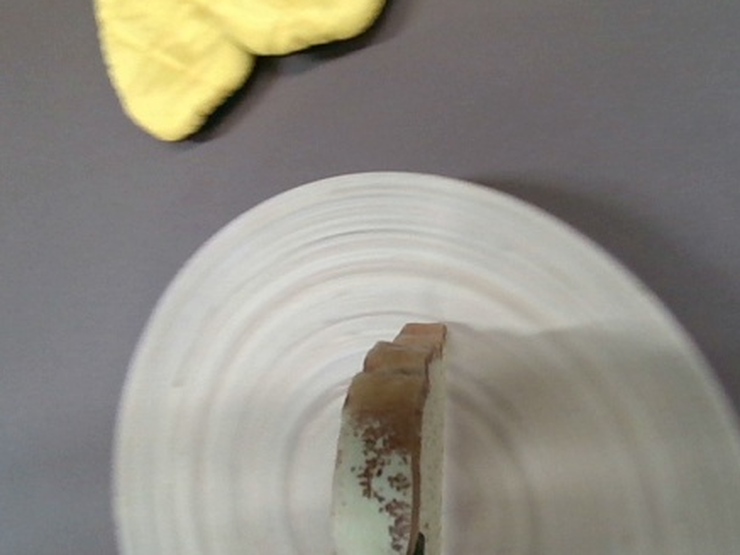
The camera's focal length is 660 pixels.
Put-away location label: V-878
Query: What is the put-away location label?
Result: V-878
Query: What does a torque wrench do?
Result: It tightens a fastener to a chosen amount of turning force.
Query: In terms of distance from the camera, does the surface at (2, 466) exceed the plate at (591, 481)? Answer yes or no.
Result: Yes
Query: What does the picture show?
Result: It shows a close view of a pale round plate with a narrow brown and pale green item over it, and a yellow fabric item nearby on a grey surface.
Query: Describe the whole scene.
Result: A round whitish plate with faint rings sits on a plain grey surface. A narrow brown and pale green object with dark speckles is seen edge-on over it, next to a broad shadow. A soft yellow fabric item lies near the top of the view.
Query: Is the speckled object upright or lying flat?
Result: Upright, edge-on
